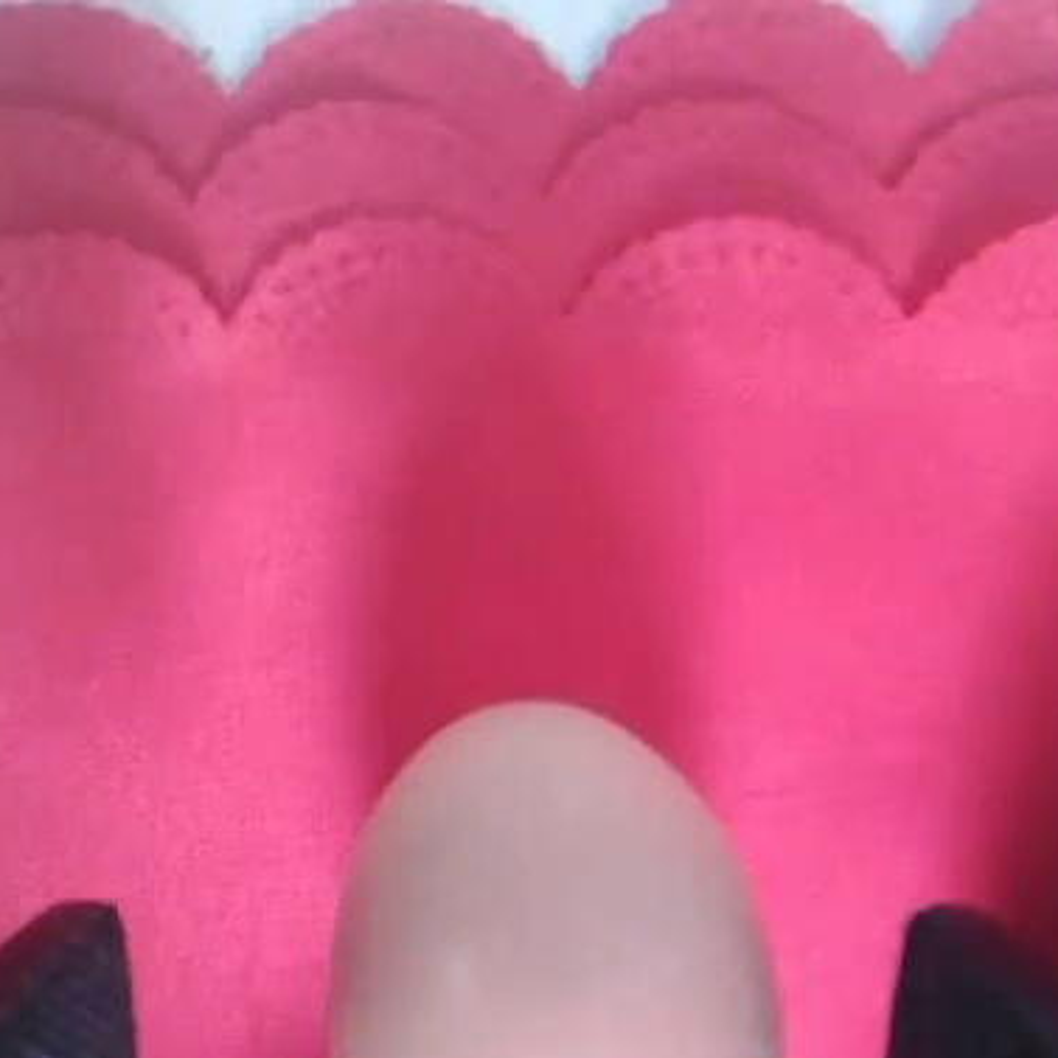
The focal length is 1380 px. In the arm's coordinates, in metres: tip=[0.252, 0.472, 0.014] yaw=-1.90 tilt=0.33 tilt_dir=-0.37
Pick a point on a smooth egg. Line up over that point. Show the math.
Smooth egg: at (559, 1011)
Where the gripper would land: (526, 1007)
Offset right in the image ≈ 0.001 m
Offset up in the image ≈ 0.003 m
Image right, in the arm's axes = (cos(yaw), sin(yaw)) = (cos(-1.90), sin(-1.90)) = (-0.323, -0.946)
Image up, in the arm's axes = (-sin(yaw), cos(yaw)) = (0.946, -0.323)
Move = offset right × image right + offset up × image up = 0.001 × (-0.323, -0.946) + 0.003 × (0.946, -0.323) = (0.003, -0.002) m
Goal = tip + move = (0.252, 0.472) + (0.003, -0.002) = (0.255, 0.470) m
Distance to move = √(0.003² + (-0.002)²) = 0.004 m
Lined up before moving (within 0.02 m)? 0.004 < 0.02, so yes
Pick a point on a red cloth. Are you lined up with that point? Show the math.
Red cloth: at (815, 408)
Where the gripper would land: (526, 1007)
Offset right in the image ≈ 0.031 m
Offset up in the image ≈ 0.056 m
Image right, in the arm's axes = (cos(yaw), sin(yaw)) = (cos(-1.90), sin(-1.90)) = (-0.323, -0.946)
Image up, in the arm's axes = (-sin(yaw), cos(yaw)) = (0.946, -0.323)
Move = offset right × image right + offset up × image up = 0.031 × (-0.323, -0.946) + 0.056 × (0.946, -0.323) = (0.043, -0.047) m
Goal = tip + move = (0.252, 0.472) + (0.043, -0.047) = (0.295, 0.425) m
Distance to move = √(0.043² + (-0.047)²) = 0.064 m
Lined up (within 0.02 m)? 0.064 ≥ 0.02, so no
